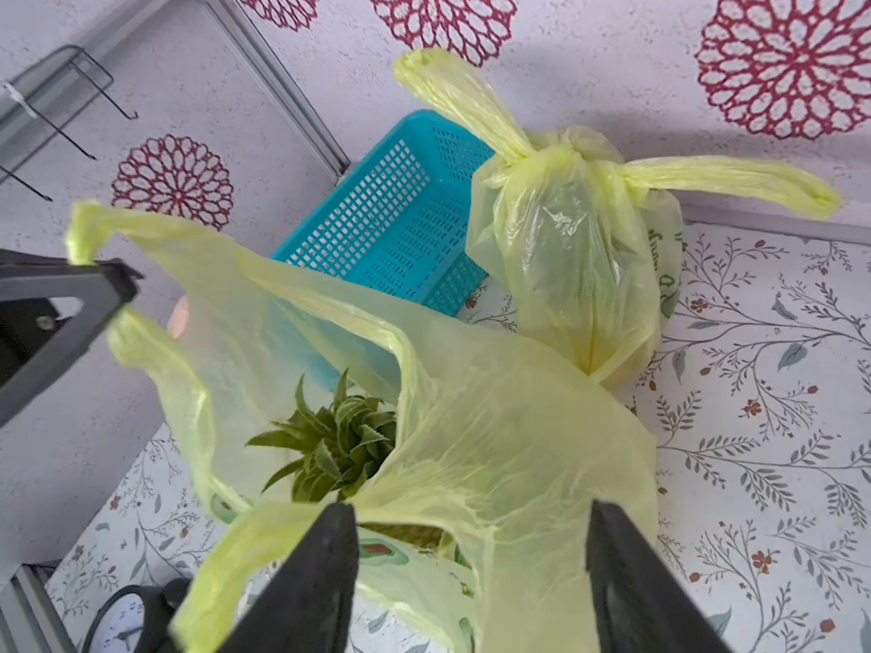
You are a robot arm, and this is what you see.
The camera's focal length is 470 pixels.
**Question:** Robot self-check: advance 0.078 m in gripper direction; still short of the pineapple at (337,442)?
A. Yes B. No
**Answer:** A

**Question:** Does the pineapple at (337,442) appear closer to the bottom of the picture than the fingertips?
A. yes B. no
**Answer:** B

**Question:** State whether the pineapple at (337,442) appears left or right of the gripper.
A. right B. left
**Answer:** B

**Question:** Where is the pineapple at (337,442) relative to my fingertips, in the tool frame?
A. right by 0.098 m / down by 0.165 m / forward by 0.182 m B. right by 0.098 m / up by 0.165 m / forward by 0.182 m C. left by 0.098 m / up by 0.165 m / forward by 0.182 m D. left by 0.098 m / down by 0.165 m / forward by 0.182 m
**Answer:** D

